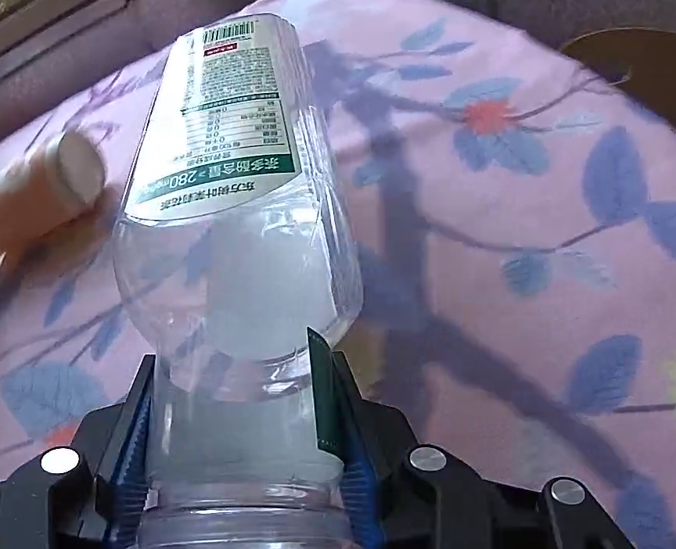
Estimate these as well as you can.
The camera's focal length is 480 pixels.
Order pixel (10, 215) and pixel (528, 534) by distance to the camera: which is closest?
Pixel (528, 534)
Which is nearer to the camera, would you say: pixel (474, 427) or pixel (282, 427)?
Pixel (282, 427)
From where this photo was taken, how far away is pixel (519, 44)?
~9.3 in
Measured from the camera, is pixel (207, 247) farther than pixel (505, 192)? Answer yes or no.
No
